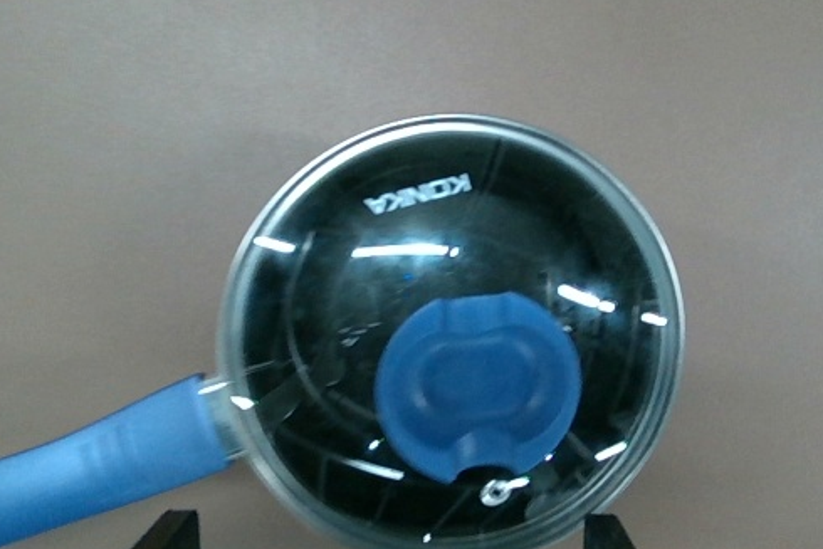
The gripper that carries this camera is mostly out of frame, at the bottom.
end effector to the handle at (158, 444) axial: 2.9in.
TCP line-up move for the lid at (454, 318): Right 0.6in, then up 1.9in.
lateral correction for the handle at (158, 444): Left.
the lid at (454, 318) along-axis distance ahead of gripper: 1.3in.
